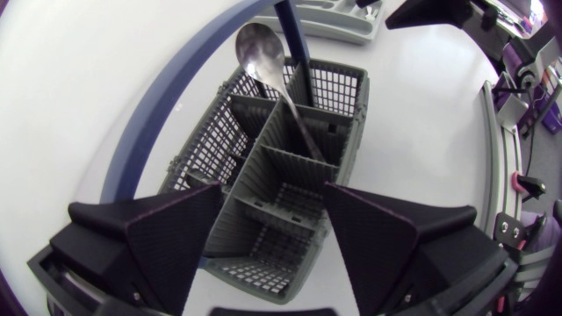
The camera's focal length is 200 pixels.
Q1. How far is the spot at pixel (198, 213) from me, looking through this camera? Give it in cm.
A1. 7.9

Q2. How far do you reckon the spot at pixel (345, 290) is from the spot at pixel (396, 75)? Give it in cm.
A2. 36.1

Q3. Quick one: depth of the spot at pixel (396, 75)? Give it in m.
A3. 0.308

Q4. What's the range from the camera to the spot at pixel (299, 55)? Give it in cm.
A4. 19.9

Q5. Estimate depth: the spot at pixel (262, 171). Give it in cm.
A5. 19.2

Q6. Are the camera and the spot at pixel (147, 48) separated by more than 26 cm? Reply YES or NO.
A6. YES

